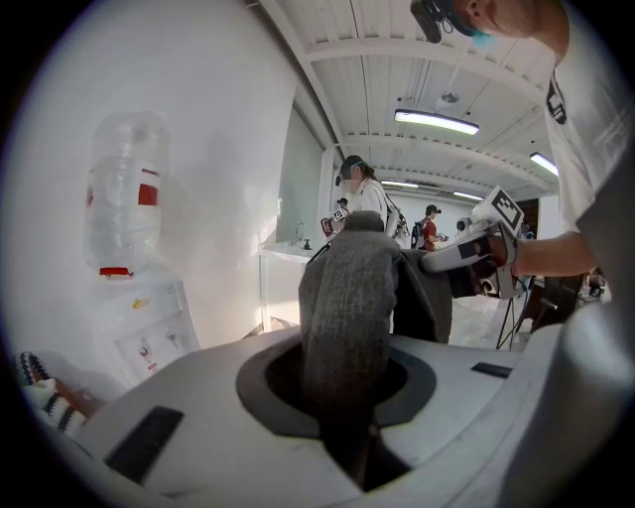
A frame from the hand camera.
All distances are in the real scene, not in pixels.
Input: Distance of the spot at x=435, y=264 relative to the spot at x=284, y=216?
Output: 169.5 cm
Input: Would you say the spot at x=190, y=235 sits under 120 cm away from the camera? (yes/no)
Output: Yes
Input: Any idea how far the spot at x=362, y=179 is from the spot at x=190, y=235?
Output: 105.7 cm
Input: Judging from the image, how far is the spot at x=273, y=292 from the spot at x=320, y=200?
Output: 215.5 cm
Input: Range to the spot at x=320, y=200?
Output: 285.1 cm
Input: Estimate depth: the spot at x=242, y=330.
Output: 101.6 cm
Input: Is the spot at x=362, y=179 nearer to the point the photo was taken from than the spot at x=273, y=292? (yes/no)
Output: Yes
